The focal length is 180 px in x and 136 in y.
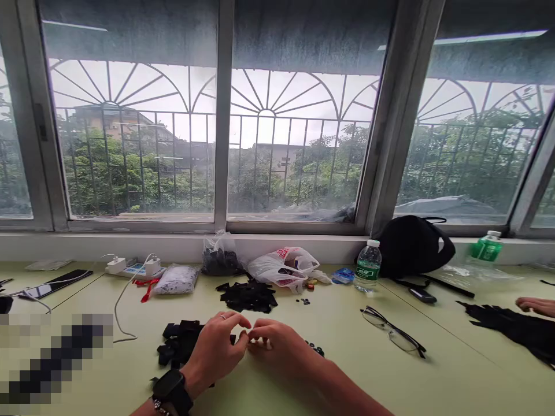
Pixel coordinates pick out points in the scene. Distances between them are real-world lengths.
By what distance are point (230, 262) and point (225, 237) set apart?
0.119 m

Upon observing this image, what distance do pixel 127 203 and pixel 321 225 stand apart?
637.7 centimetres

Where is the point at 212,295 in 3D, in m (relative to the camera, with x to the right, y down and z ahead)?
(-0.202, 0.358, 0.542)

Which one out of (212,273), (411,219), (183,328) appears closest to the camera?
(183,328)

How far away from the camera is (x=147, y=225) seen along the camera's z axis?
719 mm

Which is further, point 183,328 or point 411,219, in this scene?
point 411,219

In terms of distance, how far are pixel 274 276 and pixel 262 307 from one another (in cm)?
11.5

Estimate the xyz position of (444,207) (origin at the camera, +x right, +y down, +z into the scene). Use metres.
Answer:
(0.942, -0.007, 1.243)

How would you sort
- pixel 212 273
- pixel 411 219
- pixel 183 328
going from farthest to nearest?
pixel 411 219 → pixel 212 273 → pixel 183 328

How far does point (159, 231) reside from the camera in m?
0.737

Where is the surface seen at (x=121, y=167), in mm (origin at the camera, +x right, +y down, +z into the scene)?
(-4565, -1570, 4553)

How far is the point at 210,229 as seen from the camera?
766 millimetres

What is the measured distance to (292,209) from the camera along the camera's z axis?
117.1 cm

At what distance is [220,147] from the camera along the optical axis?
2.231 feet

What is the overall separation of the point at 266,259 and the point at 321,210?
1.622ft

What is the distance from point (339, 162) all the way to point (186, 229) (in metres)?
2.730

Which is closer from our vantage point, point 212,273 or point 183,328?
point 183,328

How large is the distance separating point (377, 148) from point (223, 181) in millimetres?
688

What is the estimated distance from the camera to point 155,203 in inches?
182.85

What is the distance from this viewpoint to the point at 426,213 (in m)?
1.244

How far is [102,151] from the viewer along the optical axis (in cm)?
446.9

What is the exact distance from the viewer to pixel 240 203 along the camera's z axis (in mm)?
5710
